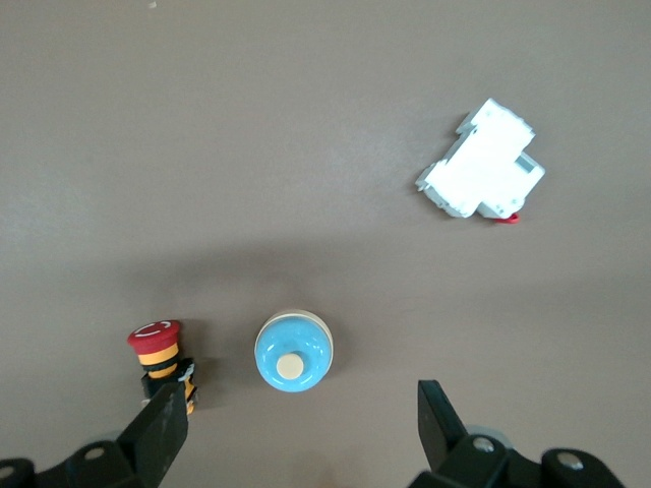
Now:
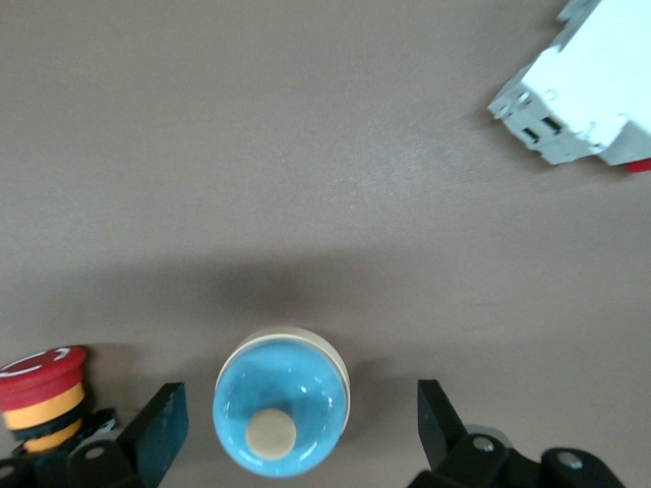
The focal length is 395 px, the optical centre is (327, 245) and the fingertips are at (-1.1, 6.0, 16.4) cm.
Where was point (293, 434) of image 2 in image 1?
[302, 367]
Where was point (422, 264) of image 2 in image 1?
[376, 273]
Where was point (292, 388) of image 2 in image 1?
[301, 343]
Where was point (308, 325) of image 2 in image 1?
[309, 308]
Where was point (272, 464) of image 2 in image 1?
[290, 384]
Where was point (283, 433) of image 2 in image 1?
[297, 366]
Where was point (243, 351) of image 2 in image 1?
[273, 322]
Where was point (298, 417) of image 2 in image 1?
[305, 358]
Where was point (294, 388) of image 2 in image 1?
[302, 343]
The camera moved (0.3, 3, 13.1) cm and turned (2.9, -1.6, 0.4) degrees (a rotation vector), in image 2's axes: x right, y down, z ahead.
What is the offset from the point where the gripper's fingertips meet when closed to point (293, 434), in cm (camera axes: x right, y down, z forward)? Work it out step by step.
In image 1: (302, 367)
Lens distortion: small
Corrected for the turn = (302, 367) rotated by (-2.9, 1.6, -0.4) degrees = (314, 389)
Shift in y = 389 - 434 = -45 px
Pixels from centre = 389 - 245 = 144 px
Depth = (focal length * move down - pixels from centre * move ahead) / shift = (395 * 3 - 144 * 13.1) / (-45) = (1185 - 1886.4) / (-45) = -701.4 / (-45) = 15.6 cm
Right of the camera = (x - centre x) * depth / focal length = (293 - 327) * 15.6 / 395 = -1.3 cm
Down from the camera = (y - centre y) * depth / focal length = (434 - 245) * 15.6 / 395 = 7.5 cm
Offset = (right, down, depth) - fingertips = (-1.3, 7.5, 15.6) - (-1.1, 6.0, 16.4) = (-0.2, 1.5, -0.8) cm
Is that point where the fingertips would close? maybe
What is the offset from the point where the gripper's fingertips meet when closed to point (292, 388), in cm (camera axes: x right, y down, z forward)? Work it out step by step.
In image 1: (301, 343)
Lens distortion: small
Corrected for the turn = (301, 343) rotated by (-2.9, 1.6, -0.4) degrees = (313, 364)
Shift in y = 364 - 388 = -24 px
Pixels from centre = 364 - 245 = 119 px
Depth = (focal length * move down - pixels from centre * move ahead) / shift = (395 * 3 - 119 * 13.1) / (-24) = (1185 - 1558.9) / (-24) = -373.9 / (-24) = 15.6 cm
Right of the camera = (x - centre x) * depth / focal length = (292 - 327) * 15.6 / 395 = -1.4 cm
Down from the camera = (y - centre y) * depth / focal length = (388 - 245) * 15.6 / 395 = 5.6 cm
Offset = (right, down, depth) - fingertips = (-1.4, 5.6, 15.6) - (-1.1, 6.0, 16.4) = (-0.3, -0.4, -0.8) cm
Is that point where the fingertips would close? yes
